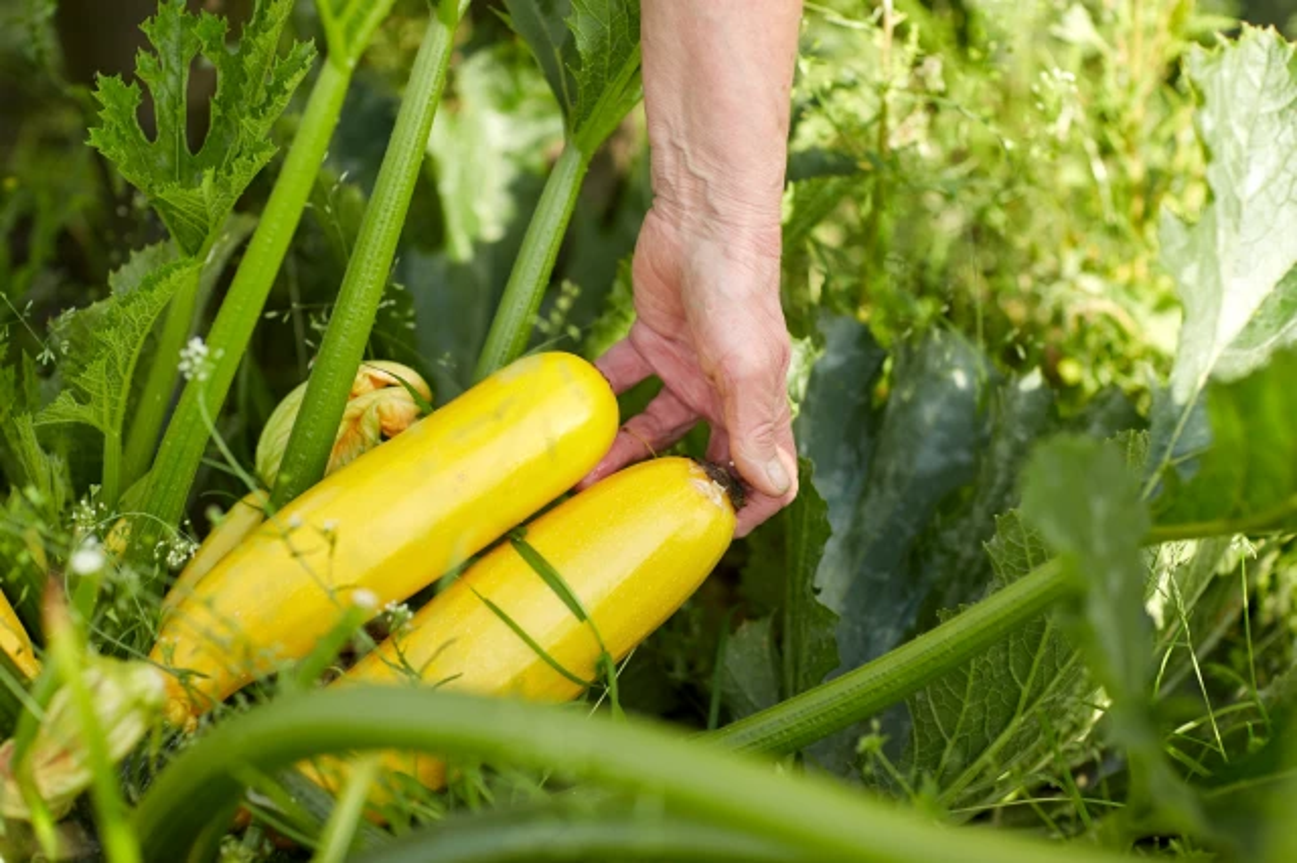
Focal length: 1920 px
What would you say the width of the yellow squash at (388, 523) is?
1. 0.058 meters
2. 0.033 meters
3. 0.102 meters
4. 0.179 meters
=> 1.
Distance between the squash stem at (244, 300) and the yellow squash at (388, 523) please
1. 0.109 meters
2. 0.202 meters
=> 1.
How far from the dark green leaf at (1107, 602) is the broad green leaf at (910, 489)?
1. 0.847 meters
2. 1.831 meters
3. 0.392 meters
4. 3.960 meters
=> 3.
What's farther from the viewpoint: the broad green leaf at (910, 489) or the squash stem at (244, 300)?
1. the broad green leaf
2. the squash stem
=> 1.
